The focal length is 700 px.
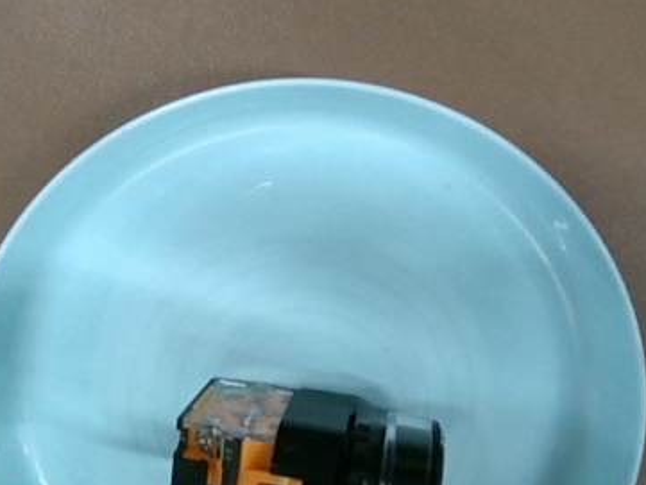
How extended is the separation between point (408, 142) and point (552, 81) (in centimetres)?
4.5

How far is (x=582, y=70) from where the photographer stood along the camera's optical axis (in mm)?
192

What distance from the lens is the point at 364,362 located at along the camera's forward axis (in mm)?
195

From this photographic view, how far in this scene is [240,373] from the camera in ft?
0.644

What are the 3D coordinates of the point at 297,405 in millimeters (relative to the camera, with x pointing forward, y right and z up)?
(184, -7, -44)

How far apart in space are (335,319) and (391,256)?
0.023 meters

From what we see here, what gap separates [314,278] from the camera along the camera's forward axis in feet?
0.628

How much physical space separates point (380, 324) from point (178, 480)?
6.8cm

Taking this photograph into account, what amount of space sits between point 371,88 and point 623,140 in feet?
0.247

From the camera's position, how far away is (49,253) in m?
0.184

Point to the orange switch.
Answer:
(308,462)

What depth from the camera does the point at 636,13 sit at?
0.623ft

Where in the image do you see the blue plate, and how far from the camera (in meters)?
(260, 181), 0.186 meters

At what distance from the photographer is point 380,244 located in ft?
0.623

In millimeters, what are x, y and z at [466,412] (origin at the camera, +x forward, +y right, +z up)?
(198, 41, -49)

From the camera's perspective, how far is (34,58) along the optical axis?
0.187 meters
